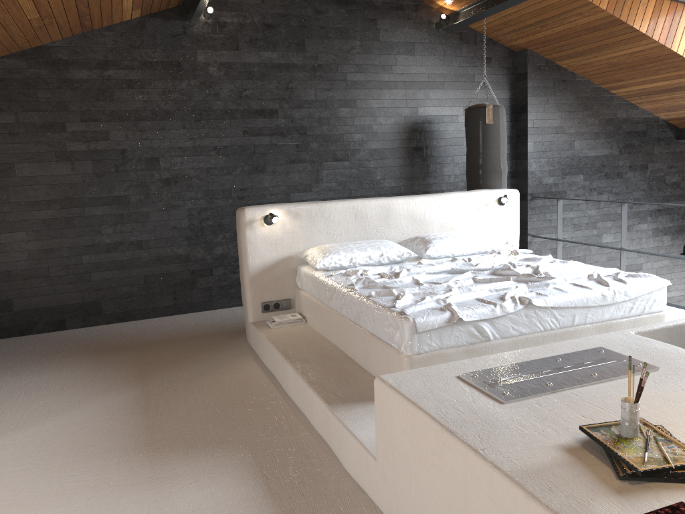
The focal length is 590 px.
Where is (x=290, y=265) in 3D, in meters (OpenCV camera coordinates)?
(-0.42, 0.08, 4.79)

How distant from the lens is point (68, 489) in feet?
8.96

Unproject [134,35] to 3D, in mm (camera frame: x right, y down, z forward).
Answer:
(-1914, -2026, 5467)

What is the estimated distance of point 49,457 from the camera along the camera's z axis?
3051 millimetres

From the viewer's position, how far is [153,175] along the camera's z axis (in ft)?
18.6

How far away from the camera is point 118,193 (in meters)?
5.58

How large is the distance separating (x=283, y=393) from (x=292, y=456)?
838mm

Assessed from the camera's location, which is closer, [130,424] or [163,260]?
[130,424]

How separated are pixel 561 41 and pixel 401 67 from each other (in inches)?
69.2

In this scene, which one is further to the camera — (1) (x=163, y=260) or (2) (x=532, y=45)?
(2) (x=532, y=45)

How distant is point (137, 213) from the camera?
5670 mm

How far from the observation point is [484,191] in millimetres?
5386

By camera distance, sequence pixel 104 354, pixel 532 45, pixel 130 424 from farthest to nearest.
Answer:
pixel 532 45 → pixel 104 354 → pixel 130 424

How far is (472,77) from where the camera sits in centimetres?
689

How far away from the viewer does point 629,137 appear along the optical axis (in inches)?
299

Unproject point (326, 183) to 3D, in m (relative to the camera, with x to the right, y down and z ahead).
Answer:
(-0.18, -0.77, 6.36)

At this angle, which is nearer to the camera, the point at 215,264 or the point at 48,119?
the point at 48,119

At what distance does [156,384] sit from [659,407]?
10.3 feet

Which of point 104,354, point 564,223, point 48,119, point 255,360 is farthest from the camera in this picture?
point 564,223

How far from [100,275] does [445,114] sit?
410cm

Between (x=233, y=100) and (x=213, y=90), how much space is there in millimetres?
214

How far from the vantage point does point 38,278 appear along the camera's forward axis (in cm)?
541

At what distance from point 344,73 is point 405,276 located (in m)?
3.04
